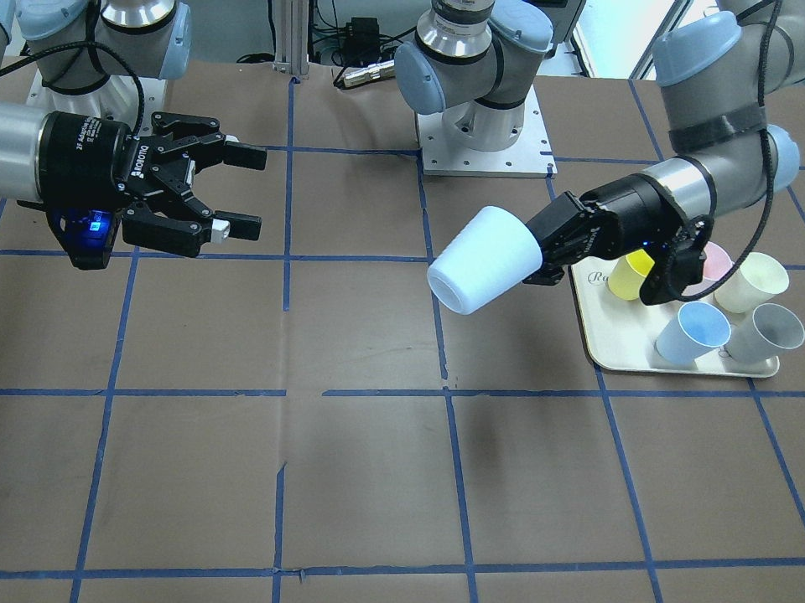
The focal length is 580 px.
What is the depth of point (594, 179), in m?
1.090
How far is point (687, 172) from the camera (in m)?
0.567
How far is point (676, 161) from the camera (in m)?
0.584
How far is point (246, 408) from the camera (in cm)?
83.7
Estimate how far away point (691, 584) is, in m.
0.746
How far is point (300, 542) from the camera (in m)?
0.750
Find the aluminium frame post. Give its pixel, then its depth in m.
(291, 17), 1.092 m
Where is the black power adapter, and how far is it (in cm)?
(360, 39), 226.4 cm
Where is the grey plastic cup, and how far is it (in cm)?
(771, 330), 89.0 cm
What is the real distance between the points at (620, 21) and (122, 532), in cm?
289.3
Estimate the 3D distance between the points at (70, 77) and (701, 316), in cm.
106.9
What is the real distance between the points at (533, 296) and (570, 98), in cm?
51.1
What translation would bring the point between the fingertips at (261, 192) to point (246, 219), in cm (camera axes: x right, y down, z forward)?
-0.7, 2.9, -3.9
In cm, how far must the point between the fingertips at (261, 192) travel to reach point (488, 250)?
20.8
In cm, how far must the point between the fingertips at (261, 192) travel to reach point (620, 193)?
34.7
